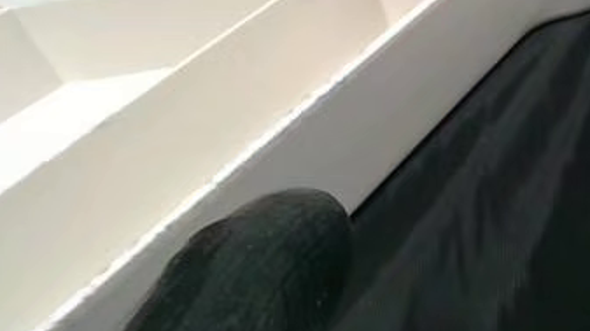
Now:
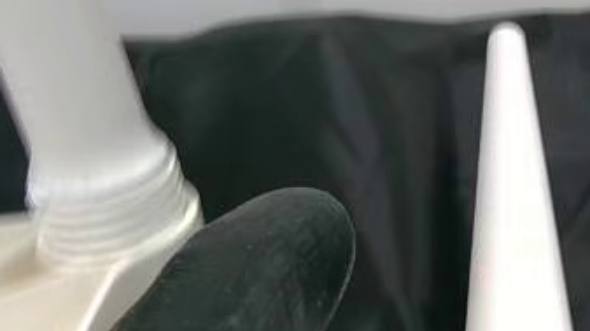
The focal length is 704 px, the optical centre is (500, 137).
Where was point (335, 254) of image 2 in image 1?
on the gripper
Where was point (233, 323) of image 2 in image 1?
on the gripper
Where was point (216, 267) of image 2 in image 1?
on the gripper
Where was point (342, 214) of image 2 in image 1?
on the gripper
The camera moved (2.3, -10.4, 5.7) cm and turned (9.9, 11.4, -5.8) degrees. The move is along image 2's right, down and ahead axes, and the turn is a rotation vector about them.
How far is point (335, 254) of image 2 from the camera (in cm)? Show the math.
Same point in image 1: it moves with the camera, so can't triangulate
Depth by eye ≈ 9.3 cm
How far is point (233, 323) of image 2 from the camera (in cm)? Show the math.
Same point in image 1: it moves with the camera, so can't triangulate
Depth by eye ≈ 6.5 cm
